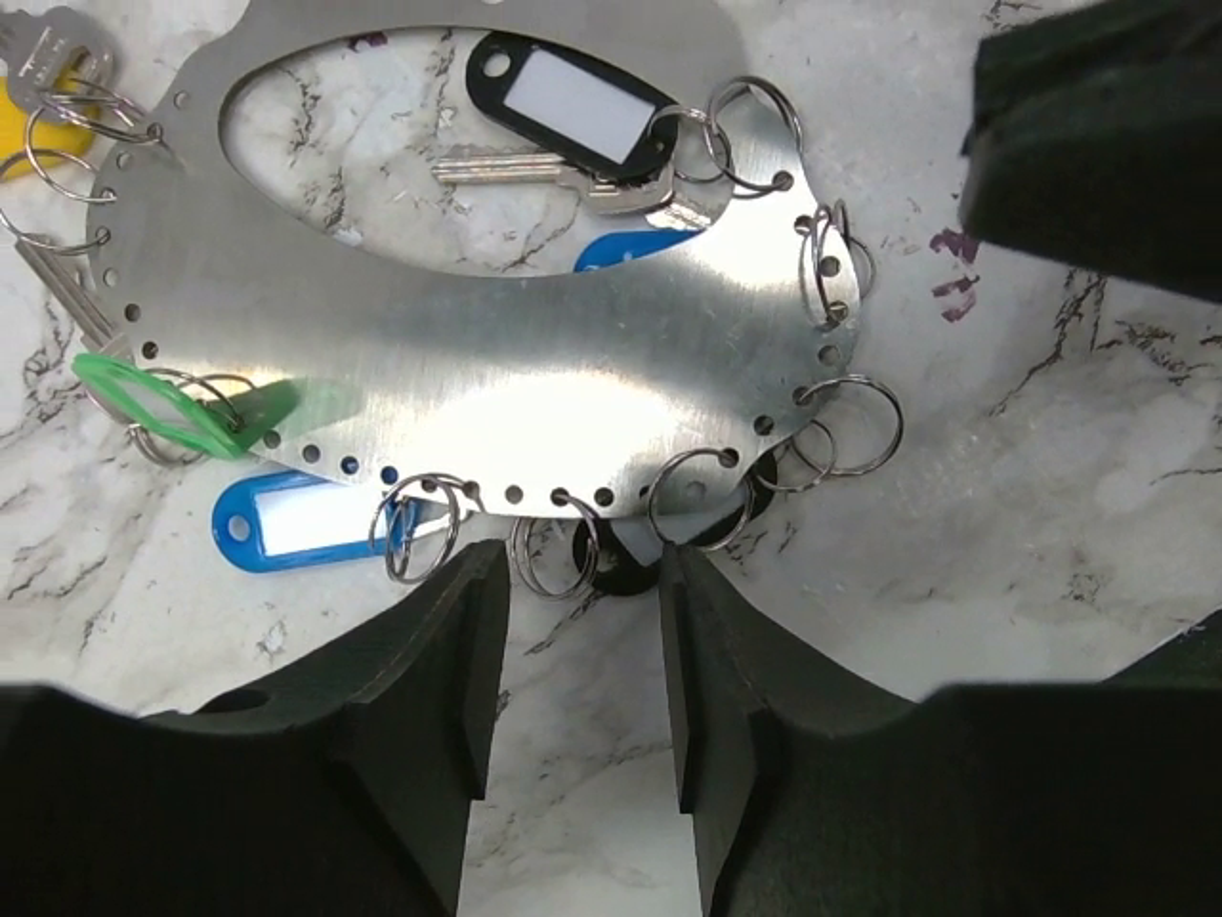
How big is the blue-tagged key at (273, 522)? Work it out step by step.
Real size ≈ 3.9 cm
Endpoints: (212, 531), (375, 508)
Size in pixels = √((375 - 212)² + (531 - 508)²) = 165 px
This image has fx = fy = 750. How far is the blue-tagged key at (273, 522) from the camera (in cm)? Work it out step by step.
Depth = focal length · real size / size in pixels = 750 · 3.9 / 165 = 17.7 cm
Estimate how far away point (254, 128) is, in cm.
16.9
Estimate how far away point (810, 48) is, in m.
0.153
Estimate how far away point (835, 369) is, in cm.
15.7
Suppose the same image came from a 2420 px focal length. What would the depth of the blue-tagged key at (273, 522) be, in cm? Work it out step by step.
Depth = focal length · real size / size in pixels = 2420 · 3.9 / 165 = 57.2 cm
